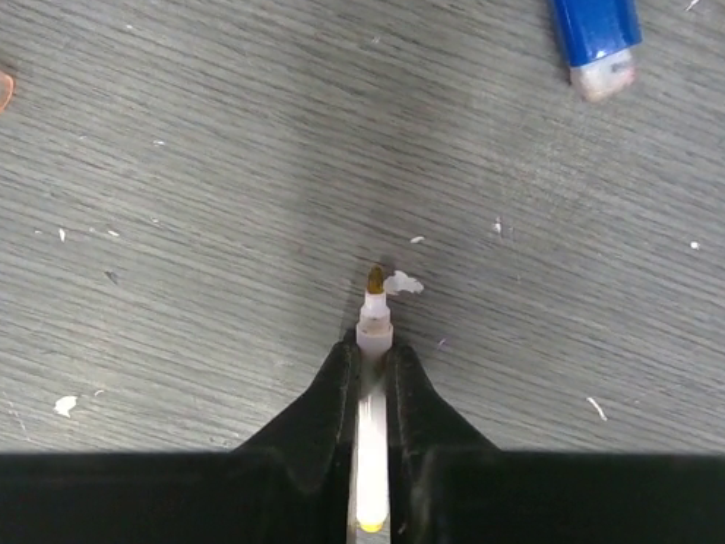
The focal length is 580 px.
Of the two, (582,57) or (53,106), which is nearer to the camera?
(582,57)

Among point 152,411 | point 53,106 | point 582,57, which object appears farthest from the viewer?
point 152,411

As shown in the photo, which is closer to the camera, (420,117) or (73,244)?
(420,117)

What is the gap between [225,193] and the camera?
0.132 m

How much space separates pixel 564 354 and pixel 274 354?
0.248 ft

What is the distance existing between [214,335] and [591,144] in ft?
0.336

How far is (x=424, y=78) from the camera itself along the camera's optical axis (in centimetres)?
11.6

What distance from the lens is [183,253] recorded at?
0.141 meters

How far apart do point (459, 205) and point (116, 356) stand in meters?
0.102

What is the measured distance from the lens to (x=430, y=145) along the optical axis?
122mm

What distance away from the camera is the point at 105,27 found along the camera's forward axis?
117mm

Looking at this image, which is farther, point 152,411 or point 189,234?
point 152,411

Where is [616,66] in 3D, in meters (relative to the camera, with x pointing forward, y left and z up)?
(0.100, -0.045, 0.036)

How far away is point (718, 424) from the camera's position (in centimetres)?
15.1

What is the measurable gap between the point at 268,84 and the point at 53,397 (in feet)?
0.374

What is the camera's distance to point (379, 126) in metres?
0.122

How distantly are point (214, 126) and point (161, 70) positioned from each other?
15 millimetres

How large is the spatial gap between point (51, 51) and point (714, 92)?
135 millimetres

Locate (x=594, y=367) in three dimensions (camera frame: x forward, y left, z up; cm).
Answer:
(14.6, -6.0, -2.5)

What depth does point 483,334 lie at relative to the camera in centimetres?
14.4

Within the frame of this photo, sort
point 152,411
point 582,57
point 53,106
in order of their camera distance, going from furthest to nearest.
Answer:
point 152,411, point 53,106, point 582,57

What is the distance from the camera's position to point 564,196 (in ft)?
0.409

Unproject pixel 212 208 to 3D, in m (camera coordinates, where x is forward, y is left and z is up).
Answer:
(0.134, 0.035, 0.015)
